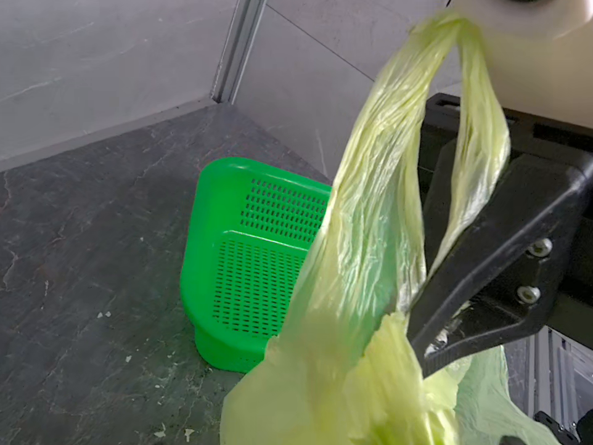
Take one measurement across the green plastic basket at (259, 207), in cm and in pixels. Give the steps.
Physical size ≈ 25.1 cm
Edges: (206, 361), (271, 166)
Size in pixels = √((271 − 206)² + (361 − 166)²) = 206 px
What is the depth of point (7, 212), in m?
0.44
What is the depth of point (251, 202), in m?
0.56
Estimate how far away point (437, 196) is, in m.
0.13
